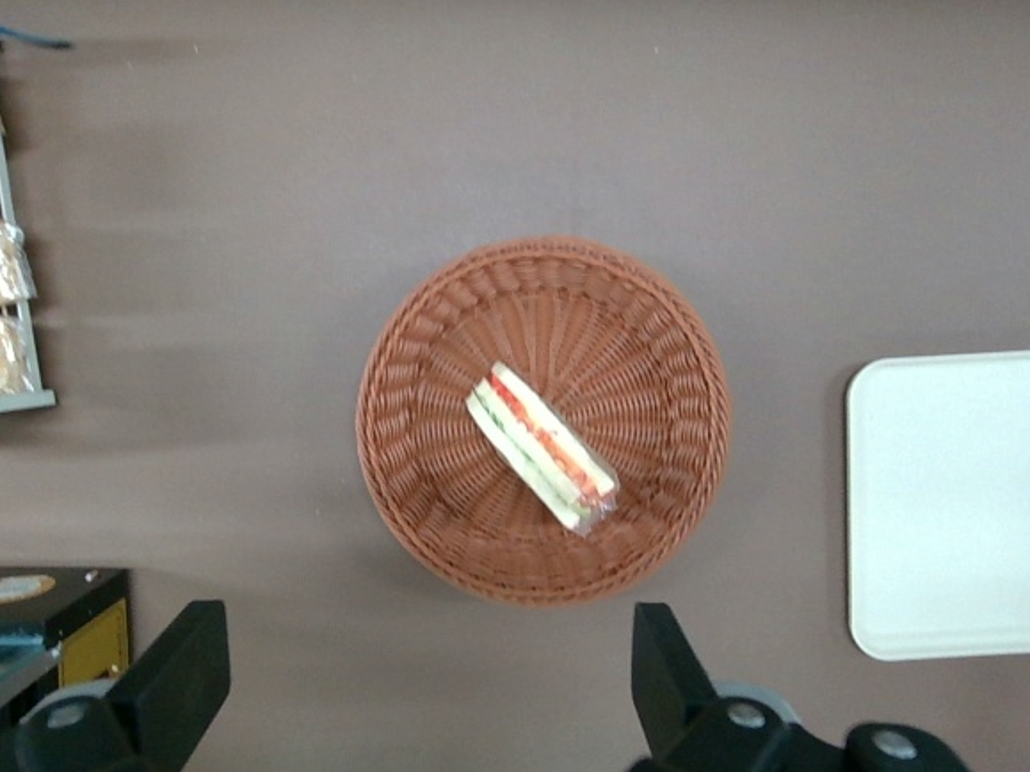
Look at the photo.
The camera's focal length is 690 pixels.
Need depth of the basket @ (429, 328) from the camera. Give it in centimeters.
About 56.4cm.
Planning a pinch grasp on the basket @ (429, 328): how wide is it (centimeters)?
It's about 29.3cm across.
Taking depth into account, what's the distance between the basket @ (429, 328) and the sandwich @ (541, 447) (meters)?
About 0.139m apart.
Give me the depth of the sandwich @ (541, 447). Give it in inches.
About 20.0in from the camera.
